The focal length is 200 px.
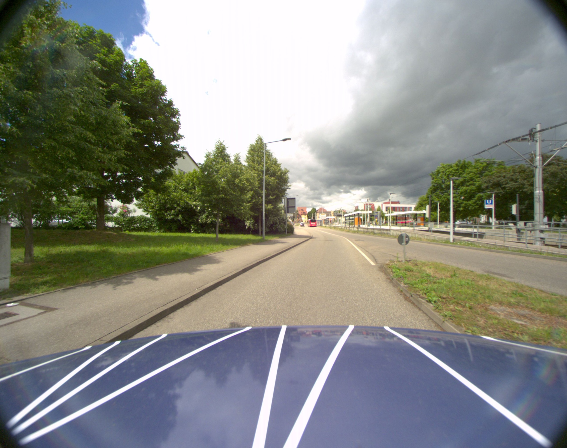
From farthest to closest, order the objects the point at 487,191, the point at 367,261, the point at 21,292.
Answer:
the point at 487,191, the point at 367,261, the point at 21,292

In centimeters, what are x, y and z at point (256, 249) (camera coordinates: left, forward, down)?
(168, 1209, 139)

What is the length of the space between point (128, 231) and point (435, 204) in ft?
162

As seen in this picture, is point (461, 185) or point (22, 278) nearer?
point (22, 278)

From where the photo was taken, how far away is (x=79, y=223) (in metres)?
17.8

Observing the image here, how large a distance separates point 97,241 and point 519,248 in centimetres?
2089

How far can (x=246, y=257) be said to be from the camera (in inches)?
368

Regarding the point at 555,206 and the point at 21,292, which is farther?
the point at 555,206

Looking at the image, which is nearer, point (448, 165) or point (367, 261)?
point (367, 261)

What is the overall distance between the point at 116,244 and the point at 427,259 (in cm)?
1516

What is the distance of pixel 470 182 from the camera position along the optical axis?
32.1 metres

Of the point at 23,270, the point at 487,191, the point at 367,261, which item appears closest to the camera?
the point at 23,270

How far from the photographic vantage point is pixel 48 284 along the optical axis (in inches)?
179

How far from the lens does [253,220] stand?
22745 mm

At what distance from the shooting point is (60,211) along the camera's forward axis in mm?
16677

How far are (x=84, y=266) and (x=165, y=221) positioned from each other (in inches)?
639

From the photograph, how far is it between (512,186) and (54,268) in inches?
1528

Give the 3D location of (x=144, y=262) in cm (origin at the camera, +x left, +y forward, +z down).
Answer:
(502, 712, 130)

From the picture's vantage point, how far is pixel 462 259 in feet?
27.7

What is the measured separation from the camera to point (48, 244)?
8940mm

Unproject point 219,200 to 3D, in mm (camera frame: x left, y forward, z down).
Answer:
(4059, 12335, -1615)

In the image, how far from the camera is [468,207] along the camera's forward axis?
3707 cm

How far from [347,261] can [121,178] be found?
16109 mm
